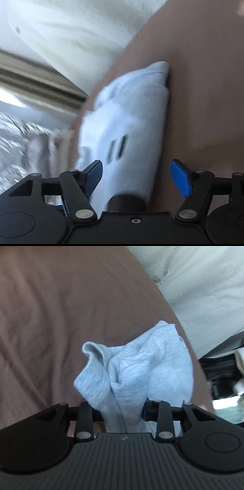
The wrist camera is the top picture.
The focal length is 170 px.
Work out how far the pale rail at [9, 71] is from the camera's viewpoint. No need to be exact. around 110 cm
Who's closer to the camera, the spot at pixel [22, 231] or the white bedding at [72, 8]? the spot at pixel [22, 231]
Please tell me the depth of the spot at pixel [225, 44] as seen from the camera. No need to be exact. around 15 cm
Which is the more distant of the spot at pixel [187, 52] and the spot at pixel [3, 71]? the spot at pixel [3, 71]
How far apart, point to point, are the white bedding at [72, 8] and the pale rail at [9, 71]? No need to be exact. around 97 cm
